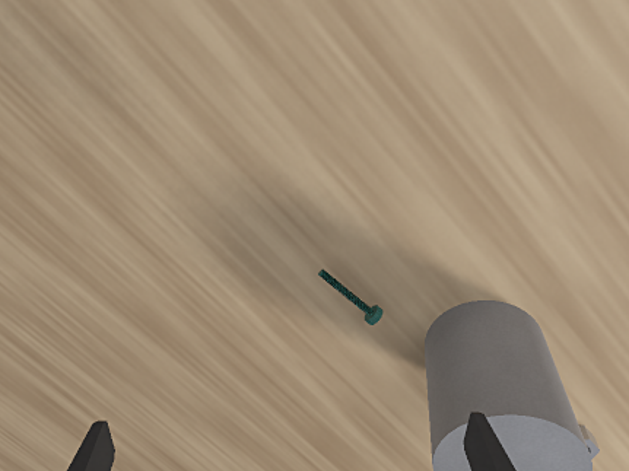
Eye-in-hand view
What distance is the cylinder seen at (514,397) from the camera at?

About 13.7 cm

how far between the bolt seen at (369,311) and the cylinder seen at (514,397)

About 5.7 cm

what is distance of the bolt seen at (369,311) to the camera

About 18.0 cm

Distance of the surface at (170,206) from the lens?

About 17.6 cm

